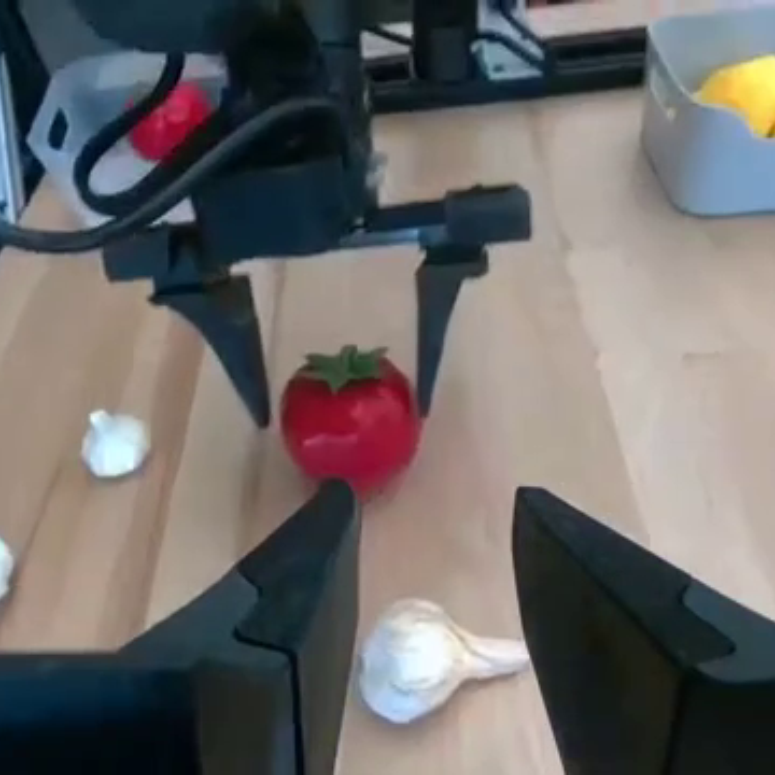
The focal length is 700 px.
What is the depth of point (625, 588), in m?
0.072
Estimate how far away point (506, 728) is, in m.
0.277
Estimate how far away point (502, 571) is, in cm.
32.0
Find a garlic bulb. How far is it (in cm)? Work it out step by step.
Location: (420, 655)
Endpoints: (410, 600), (453, 694)
Size in pixels = √((453 - 410)² + (694 - 600)²) = 103 px
Actual size ≈ 3.8 cm
Distance = focal length × actual size / size in pixels = 700 × 3.8 / 103 = 25.8 cm
